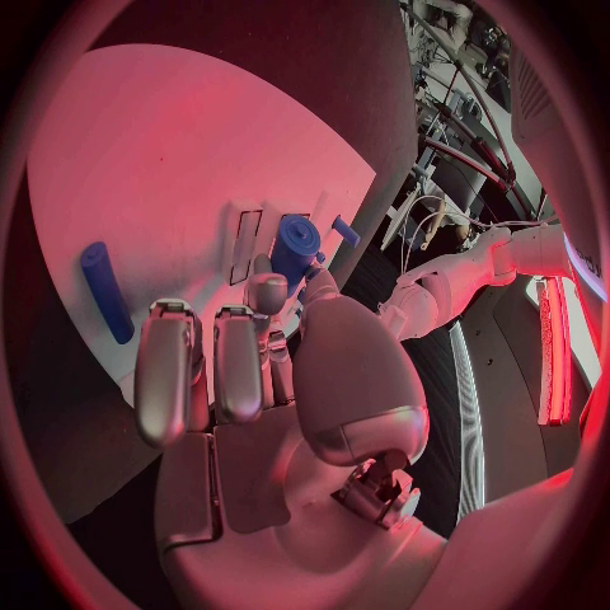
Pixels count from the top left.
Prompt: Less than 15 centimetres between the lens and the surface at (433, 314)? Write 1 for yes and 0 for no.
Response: 0

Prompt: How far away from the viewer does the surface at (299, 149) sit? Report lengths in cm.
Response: 11.6

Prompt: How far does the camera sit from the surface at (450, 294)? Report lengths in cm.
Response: 26.7

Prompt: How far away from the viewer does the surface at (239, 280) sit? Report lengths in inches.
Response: 5.6

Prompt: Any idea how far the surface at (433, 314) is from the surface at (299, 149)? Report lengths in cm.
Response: 32.7

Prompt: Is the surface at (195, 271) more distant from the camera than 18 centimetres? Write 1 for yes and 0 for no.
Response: 0

